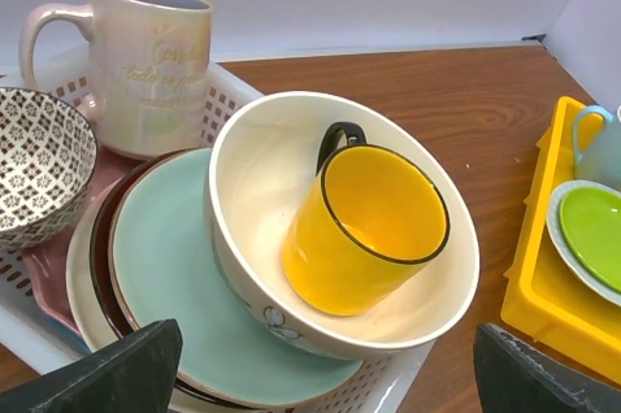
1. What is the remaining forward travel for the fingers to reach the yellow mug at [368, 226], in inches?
Estimated 7.1 in.
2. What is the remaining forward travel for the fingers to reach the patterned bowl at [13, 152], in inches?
Estimated 8.1 in.
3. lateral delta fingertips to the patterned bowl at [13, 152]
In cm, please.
22.7 cm to the left.
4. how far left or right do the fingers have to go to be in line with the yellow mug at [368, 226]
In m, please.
0.021 m to the right, roughly.
